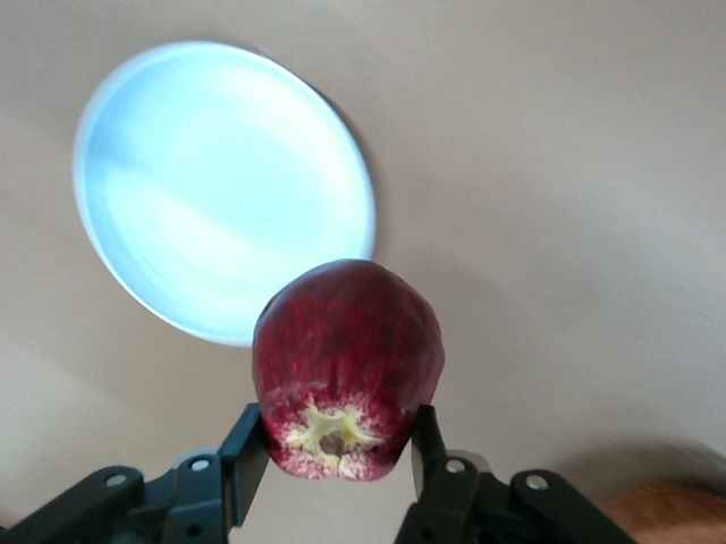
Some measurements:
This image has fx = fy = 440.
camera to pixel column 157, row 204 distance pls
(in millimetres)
310 mm
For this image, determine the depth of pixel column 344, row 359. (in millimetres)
125 mm
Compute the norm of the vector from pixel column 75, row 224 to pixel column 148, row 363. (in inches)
5.0 in
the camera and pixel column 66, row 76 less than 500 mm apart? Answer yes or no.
Yes
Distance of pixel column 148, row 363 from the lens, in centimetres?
37.5 cm
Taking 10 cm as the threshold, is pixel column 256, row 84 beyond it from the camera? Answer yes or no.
Yes
